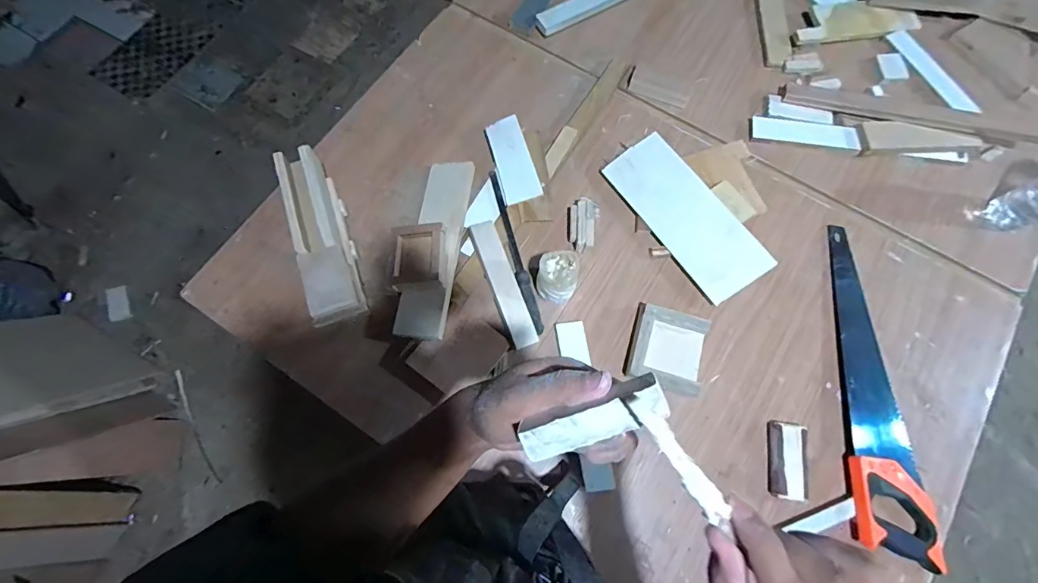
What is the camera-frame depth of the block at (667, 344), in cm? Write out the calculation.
Edges: (683, 312), (664, 389)
Real span across the line of sight ≈ 12.6 cm
Apparent span = √((683 - 664)² + (389 - 312)²) = 79 px
Focal length ≈ 440 px
Distance from the camera = focal length × real span / apparent span = 440 × 12.6 / 79 = 70.2 cm
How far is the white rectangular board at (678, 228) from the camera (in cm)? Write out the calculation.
Edges: (628, 147), (746, 285)
Real span across the line of sight ≈ 31.0 cm
Apparent span = √((746 - 628)² + (285 - 147)²) = 182 px
Distance from the camera = focal length × real span / apparent span = 440 × 31.0 / 182 = 74.9 cm
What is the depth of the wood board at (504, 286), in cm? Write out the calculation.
Edges: (478, 223), (528, 346)
Real span across the line of sight ≈ 22.1 cm
Apparent span = √((528 - 478)² + (346 - 223)²) = 133 px
Distance from the camera = focal length × real span / apparent span = 440 × 22.1 / 133 = 73.1 cm
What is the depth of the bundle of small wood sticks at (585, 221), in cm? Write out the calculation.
Edges: (583, 197), (582, 253)
Real span across the line of sight ≈ 9.6 cm
Apparent span = √((583 - 582)² + (253 - 197)²) = 56 px
Distance from the camera = focal length × real span / apparent span = 440 × 9.6 / 56 = 75.4 cm
